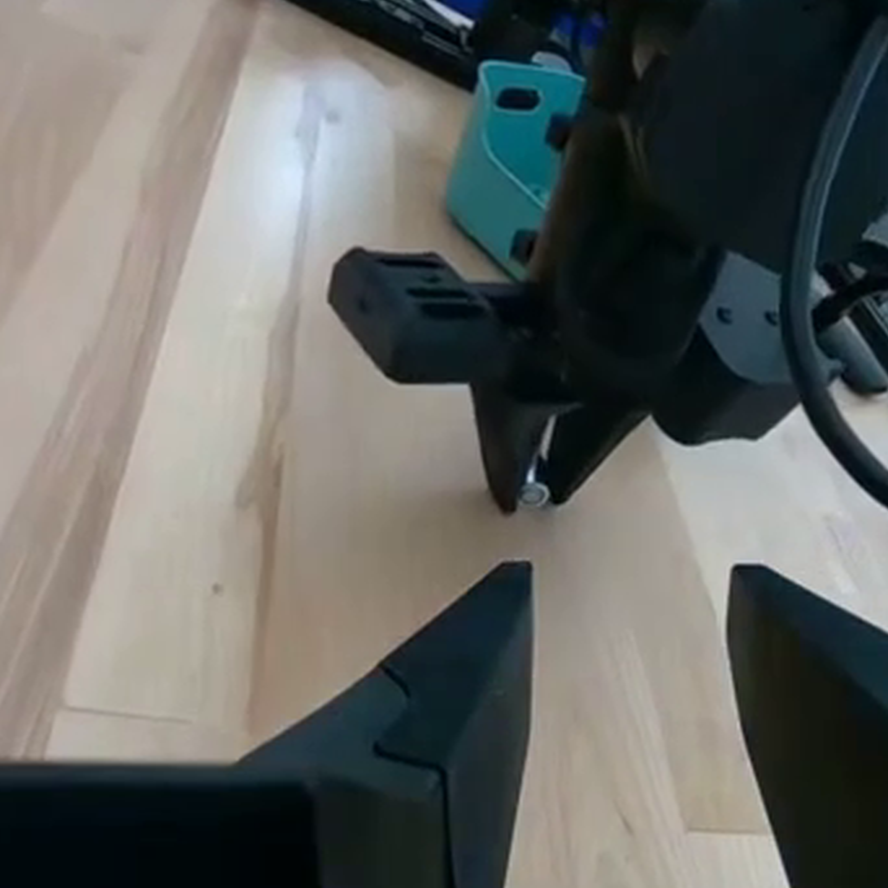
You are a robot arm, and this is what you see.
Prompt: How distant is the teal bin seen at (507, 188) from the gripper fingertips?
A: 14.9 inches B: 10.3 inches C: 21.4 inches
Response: A

